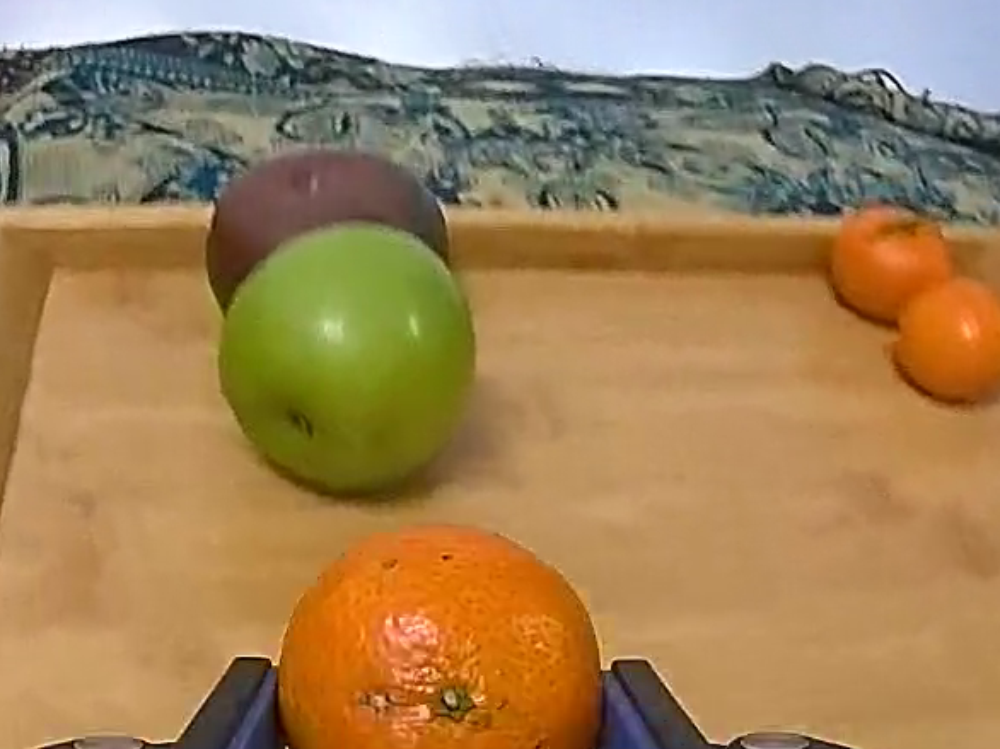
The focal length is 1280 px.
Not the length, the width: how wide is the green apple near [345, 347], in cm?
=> Probably around 5.6 cm.
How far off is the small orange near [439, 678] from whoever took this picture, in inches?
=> Approximately 5.4 in.
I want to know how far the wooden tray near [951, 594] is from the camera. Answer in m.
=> 0.281 m or so.
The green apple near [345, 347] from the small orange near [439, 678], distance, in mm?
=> Approximately 137 mm.
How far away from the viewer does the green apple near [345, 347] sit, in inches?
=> Approximately 10.5 in.
